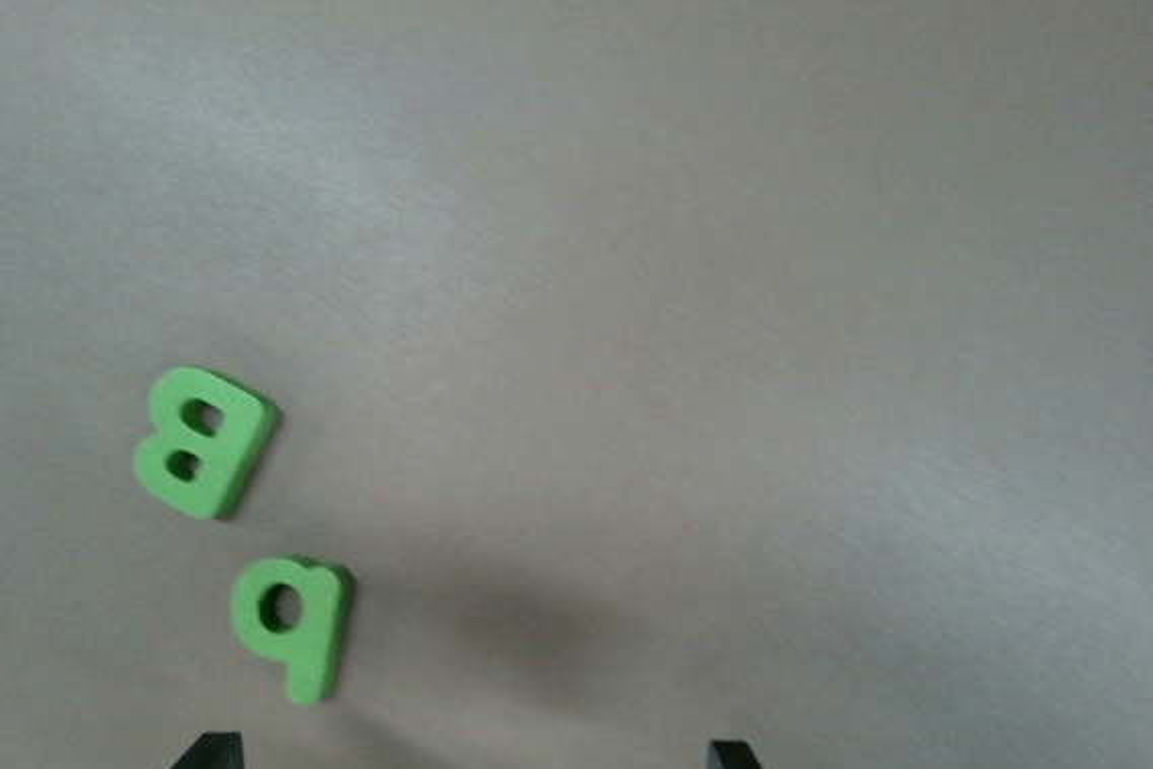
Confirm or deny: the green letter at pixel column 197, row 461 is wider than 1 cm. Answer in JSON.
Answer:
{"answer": true}
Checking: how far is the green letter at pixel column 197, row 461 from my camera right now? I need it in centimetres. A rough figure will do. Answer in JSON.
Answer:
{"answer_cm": 18}
